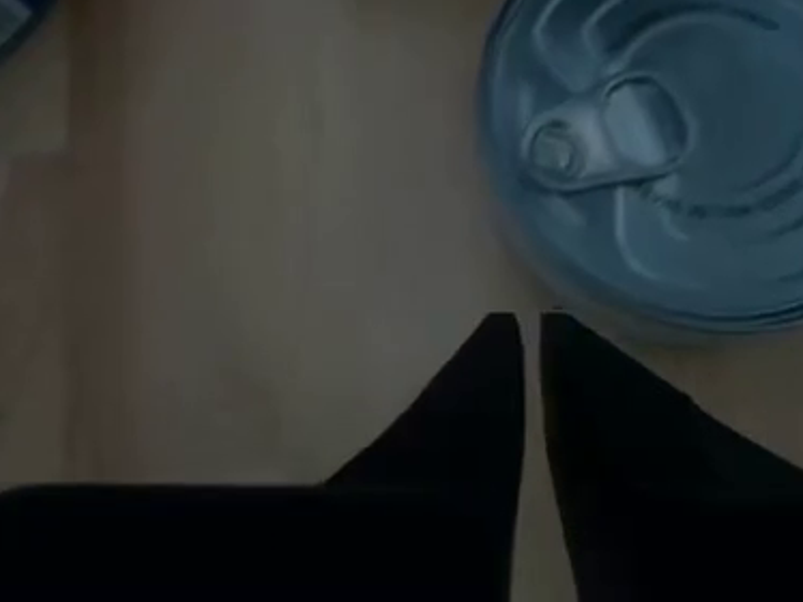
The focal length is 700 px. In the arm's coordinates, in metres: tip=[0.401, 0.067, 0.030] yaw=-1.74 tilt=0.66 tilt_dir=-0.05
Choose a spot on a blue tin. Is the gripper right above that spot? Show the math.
Blue tin: at (720, 121)
Spot straight below the gripper: (533, 354)
Gap right in the picture ≈ 0.037 m
Gap up in the picture ≈ 0.043 m
Picture right, in the arm's axes = (cos(yaw), sin(yaw)) = (cos(-1.74), sin(-1.74)) = (-0.168, -0.986)
Picture up, in the arm's axes = (-sin(yaw), cos(yaw)) = (0.986, -0.168)
Move = gap right * picture right + gap up * picture up = 0.037 * (-0.168, -0.986) + 0.043 * (0.986, -0.168) = (0.036, -0.044) m
New position = tip + move = (0.401, 0.067) + (0.036, -0.044) = (0.437, 0.023) m
Distance to move = sqrt(0.036^2 + (-0.044)^2) = 0.057 m
Lined up (within 0.02 m)? 0.057 >= 0.02, so no
